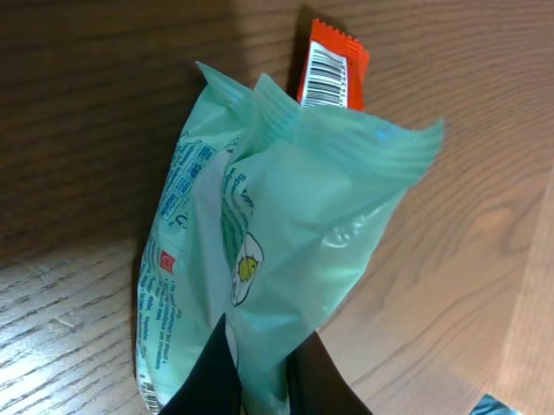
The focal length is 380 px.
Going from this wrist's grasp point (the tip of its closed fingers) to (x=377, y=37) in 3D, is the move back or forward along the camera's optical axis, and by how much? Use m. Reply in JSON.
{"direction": "forward", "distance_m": 0.055}

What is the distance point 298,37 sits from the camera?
123 mm

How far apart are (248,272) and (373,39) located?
11.9cm

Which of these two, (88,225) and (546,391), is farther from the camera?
(546,391)

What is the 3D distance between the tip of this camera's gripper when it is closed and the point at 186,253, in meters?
0.03

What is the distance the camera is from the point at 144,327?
0.11 m

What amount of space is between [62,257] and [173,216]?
0.097 ft

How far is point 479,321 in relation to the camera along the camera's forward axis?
358 mm

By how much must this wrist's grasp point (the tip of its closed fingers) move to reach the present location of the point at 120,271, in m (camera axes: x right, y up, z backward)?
(-0.039, 0.016, -0.009)

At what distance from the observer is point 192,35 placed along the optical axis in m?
0.10

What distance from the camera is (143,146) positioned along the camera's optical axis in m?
0.10

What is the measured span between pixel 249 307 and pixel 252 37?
0.08m

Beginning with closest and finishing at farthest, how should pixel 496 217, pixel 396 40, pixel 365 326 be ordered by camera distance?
pixel 396 40 → pixel 365 326 → pixel 496 217

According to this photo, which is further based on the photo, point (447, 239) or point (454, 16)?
point (447, 239)

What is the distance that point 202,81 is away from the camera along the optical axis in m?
0.10

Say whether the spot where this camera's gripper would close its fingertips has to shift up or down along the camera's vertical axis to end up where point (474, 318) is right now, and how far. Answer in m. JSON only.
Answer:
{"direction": "down", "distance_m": 0.066}

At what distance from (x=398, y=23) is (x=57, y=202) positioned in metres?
0.14

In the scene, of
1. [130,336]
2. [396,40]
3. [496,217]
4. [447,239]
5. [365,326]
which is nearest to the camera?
[130,336]

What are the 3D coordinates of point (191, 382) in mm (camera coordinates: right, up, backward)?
(-14, -29, -61)

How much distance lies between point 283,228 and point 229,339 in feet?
0.08

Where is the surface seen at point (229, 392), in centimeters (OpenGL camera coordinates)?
(-0.8, -3.0, -6.0)

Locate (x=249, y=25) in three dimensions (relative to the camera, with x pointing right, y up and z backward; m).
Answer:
(-0.008, 0.054, -0.110)

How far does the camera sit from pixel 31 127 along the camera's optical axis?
0.261 feet

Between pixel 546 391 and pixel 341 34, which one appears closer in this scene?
pixel 341 34

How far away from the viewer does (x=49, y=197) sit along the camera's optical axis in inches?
3.39

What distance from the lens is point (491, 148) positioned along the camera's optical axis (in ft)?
0.85

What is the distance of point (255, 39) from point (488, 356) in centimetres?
44.4
